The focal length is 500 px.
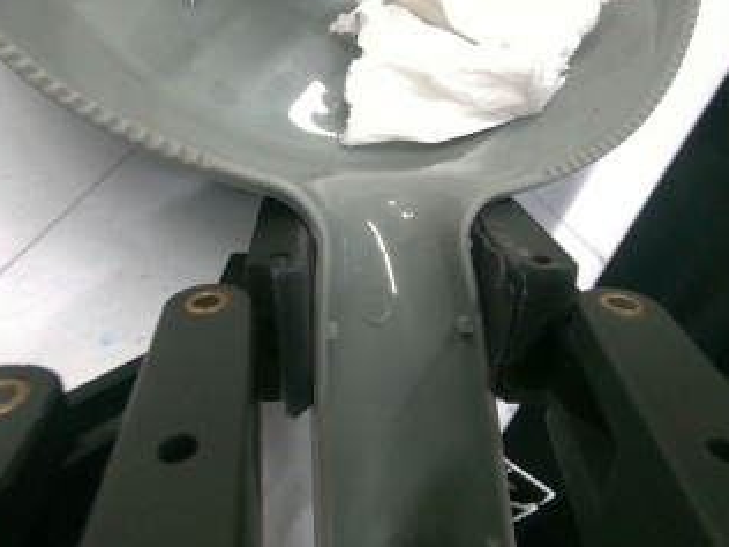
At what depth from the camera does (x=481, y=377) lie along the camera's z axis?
86mm

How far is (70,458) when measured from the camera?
0.059 metres

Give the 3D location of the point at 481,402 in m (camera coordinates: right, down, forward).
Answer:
(0.019, 0.022, 0.084)

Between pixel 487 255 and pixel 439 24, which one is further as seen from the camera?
pixel 439 24

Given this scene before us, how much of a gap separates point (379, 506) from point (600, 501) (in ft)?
0.106

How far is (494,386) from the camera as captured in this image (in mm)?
85

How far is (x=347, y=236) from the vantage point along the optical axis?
0.312ft

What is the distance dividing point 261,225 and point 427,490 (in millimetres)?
53

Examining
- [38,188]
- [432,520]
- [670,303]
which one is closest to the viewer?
[432,520]

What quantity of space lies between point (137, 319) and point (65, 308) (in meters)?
0.014

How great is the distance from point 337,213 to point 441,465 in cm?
4.9

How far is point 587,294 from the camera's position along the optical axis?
0.080m

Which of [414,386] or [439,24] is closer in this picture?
[414,386]

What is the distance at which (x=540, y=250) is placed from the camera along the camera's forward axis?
0.082 m

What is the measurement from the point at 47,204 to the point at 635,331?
0.110 metres

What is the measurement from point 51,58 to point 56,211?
0.108 feet

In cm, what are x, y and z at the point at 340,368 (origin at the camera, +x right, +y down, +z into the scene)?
(-0.4, 1.6, 8.6)

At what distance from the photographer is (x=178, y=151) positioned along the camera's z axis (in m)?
0.083

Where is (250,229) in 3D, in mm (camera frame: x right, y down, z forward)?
(-25, -10, 111)

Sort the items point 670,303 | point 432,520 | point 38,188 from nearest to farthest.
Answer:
point 432,520
point 38,188
point 670,303

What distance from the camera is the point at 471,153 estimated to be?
11.3cm

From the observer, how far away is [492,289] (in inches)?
3.39
